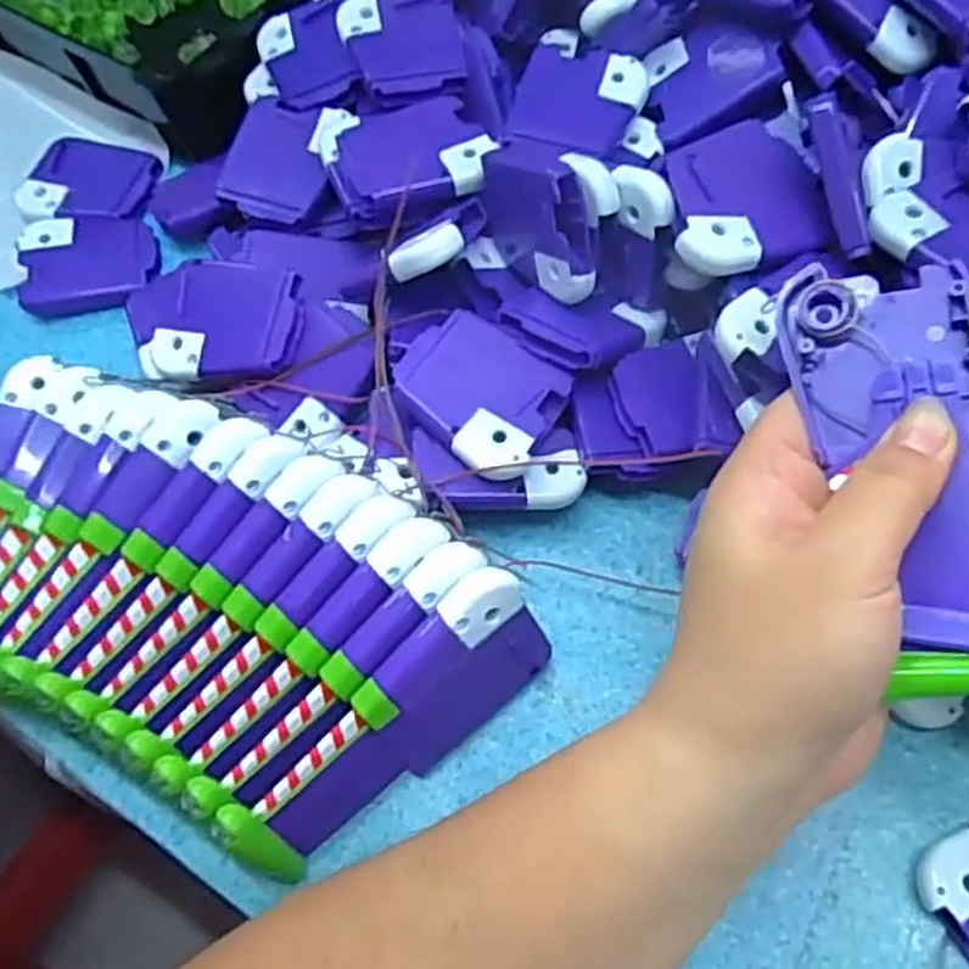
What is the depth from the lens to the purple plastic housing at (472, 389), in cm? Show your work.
Edges: (410, 343), (542, 437)
Physical size parallel to the image plane ≈ 6.2 cm
Size in the image = √((542 − 410)² + (437 − 343)²) = 162 px
Focal length ≈ 840 px
Depth = focal length × physical size ÷ size in the image = 840 × 6.2 ÷ 162 = 32.1 cm
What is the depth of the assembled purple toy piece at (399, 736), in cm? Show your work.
Edges: (247, 865), (523, 599)
Physical size parallel to the image plane ≈ 13.1 cm
Size in the image = √((523 − 247)² + (865 − 599)²) = 383 px
Depth = focal length × physical size ÷ size in the image = 840 × 13.1 ÷ 383 = 28.7 cm
